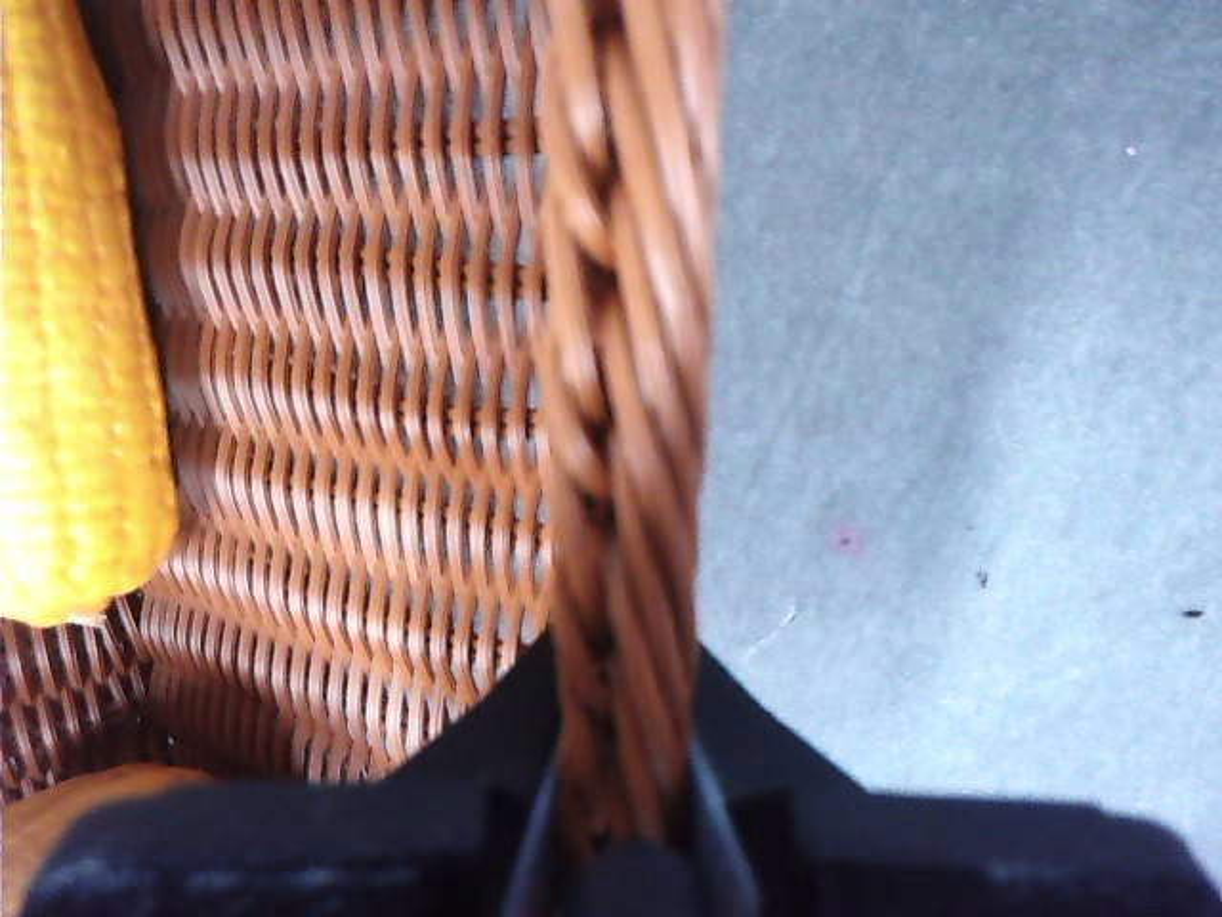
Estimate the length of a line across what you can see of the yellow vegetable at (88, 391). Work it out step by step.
Actual span: about 12.6 cm
Opposite edges: (88, 46), (88, 614)
Apparent span = 614 - 46 = 568 px
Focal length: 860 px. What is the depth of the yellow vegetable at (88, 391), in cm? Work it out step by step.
Depth = focal length * actual span / apparent span = 860 * 12.6 / 568 = 19.1 cm
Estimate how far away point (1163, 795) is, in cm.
24.8
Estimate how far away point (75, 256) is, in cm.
18.5
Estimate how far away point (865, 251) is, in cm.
22.2
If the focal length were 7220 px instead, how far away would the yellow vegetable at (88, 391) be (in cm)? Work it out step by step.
Depth = focal length * actual span / apparent span = 7220 * 12.6 / 568 = 160.2 cm
